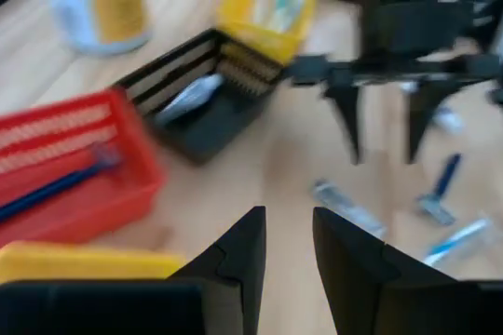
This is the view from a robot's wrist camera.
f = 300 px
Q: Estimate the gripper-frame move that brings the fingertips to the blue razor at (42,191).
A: 196 mm left / 47 mm down / 133 mm forward
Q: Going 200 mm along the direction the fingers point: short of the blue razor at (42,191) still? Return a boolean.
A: false
